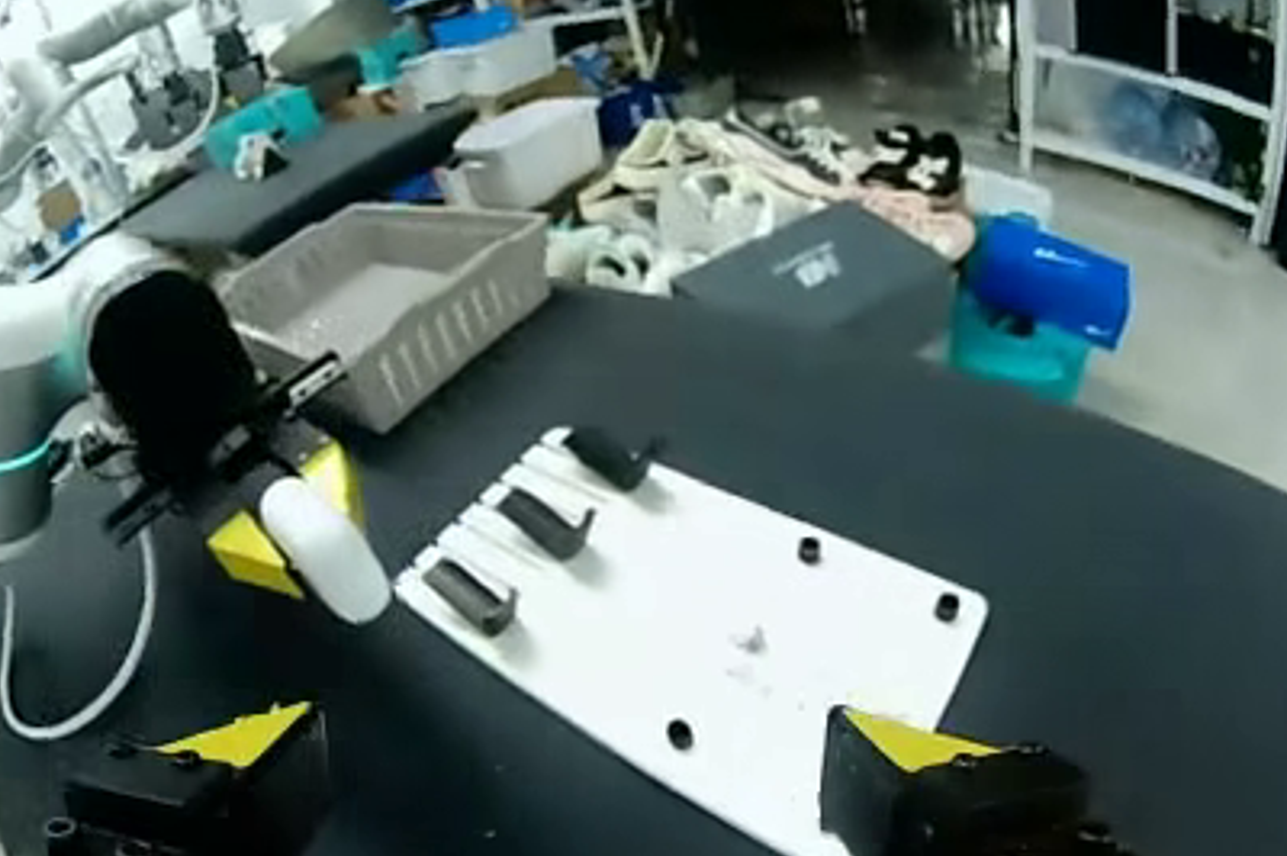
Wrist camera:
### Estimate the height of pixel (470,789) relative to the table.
It's 0.000 m up.

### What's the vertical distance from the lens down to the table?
The camera is at 0.299 m.

